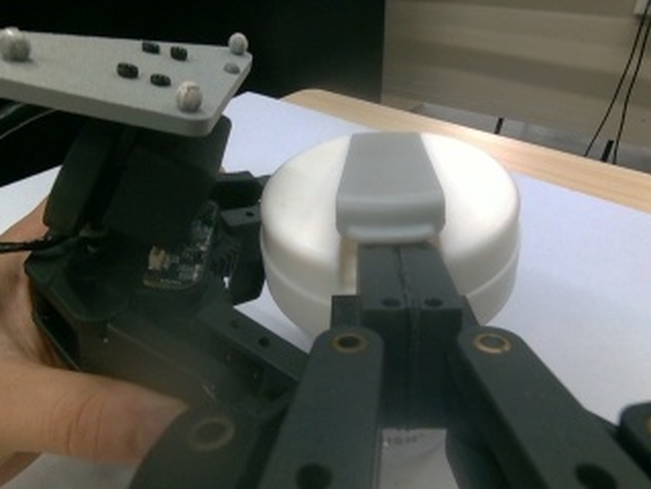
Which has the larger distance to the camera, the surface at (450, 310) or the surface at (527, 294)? surface at (527, 294)
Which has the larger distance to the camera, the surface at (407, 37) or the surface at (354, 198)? surface at (407, 37)
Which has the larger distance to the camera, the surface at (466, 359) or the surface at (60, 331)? surface at (60, 331)
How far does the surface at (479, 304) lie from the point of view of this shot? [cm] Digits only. 10.1
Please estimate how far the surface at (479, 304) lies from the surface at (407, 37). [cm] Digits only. 159.5
